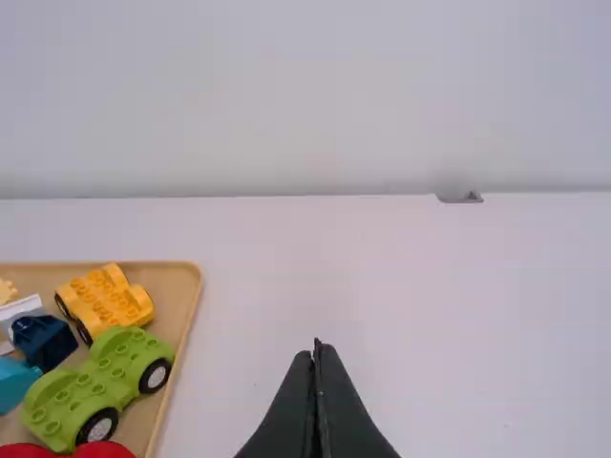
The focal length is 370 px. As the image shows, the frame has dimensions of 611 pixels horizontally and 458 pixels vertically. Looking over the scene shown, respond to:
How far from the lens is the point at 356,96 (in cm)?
52.6

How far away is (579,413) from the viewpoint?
0.909ft

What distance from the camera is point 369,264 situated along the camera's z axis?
0.425 metres

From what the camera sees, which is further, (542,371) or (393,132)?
(393,132)

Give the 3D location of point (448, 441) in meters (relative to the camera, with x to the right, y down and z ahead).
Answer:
(0.095, 0.147, 0.260)

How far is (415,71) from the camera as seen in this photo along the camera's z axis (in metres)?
0.509

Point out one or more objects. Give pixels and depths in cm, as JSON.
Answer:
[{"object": "tan wooden tray", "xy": [174, 287], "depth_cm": 38.7}, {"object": "dark navy block", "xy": [43, 342], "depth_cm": 28.8}]

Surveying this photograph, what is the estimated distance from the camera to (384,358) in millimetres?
318

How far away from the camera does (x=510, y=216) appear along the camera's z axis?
20.35 inches

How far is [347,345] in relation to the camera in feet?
1.079

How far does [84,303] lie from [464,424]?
33.5cm

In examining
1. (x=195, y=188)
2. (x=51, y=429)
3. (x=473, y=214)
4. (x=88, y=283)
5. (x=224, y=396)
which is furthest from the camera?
(x=195, y=188)

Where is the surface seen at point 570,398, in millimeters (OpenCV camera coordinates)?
(200, 129, 287)

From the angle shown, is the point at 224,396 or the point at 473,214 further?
the point at 473,214

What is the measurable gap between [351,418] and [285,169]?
53.8 centimetres

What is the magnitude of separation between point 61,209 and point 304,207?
34.5 cm

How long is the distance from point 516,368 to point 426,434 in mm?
105

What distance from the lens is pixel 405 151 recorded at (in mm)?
572
